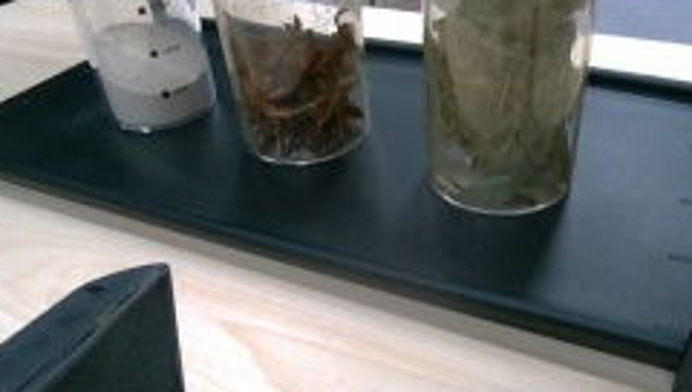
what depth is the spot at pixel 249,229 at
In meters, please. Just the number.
0.26
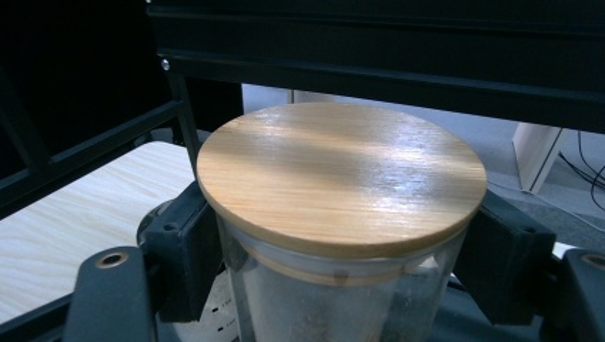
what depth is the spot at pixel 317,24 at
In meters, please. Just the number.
0.19
